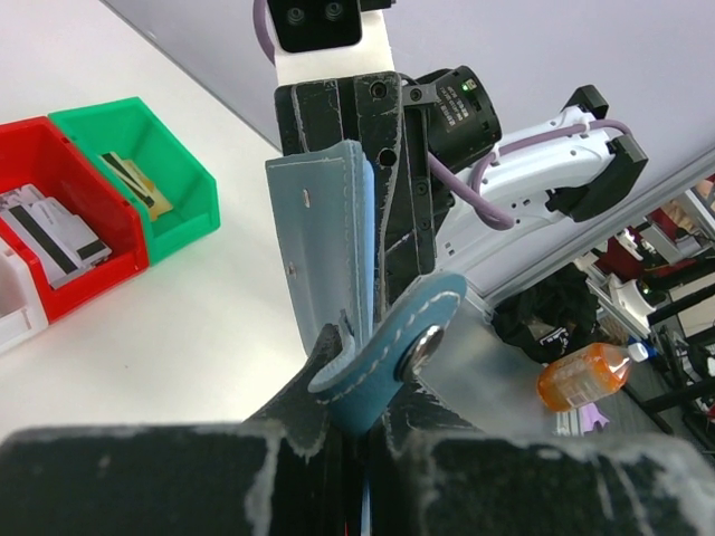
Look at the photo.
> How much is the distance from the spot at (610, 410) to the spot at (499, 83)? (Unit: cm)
roughly 294.3 centimetres
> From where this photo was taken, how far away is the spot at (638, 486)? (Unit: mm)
roughly 31 millimetres
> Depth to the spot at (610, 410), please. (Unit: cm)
roughly 304.5 centimetres
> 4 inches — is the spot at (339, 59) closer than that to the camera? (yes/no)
no
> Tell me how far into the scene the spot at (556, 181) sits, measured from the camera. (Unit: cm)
roughly 44.2 centimetres
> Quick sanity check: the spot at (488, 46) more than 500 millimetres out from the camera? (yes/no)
yes
